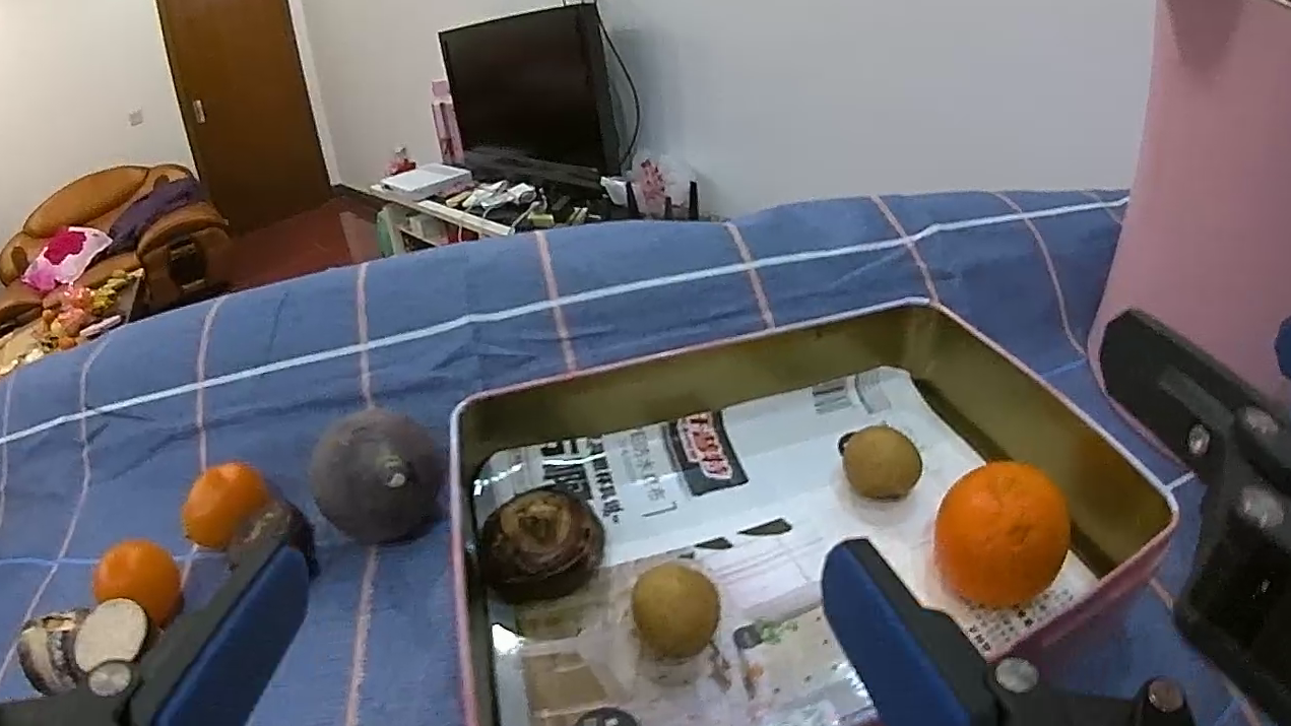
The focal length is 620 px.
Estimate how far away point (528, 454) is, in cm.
23.5
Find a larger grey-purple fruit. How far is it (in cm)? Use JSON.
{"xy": [374, 468], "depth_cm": 20.3}
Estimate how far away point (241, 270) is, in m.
3.192
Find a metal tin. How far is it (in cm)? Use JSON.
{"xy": [1006, 412], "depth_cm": 19.1}
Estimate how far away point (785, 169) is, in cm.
121.8
